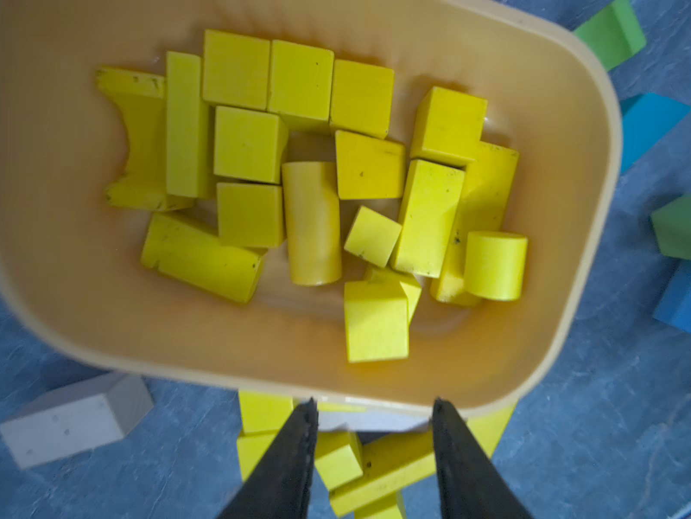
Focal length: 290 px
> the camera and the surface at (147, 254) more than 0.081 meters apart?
Yep
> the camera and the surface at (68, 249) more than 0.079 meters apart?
Yep
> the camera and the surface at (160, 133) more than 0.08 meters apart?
Yep
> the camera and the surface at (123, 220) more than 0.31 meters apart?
Nope
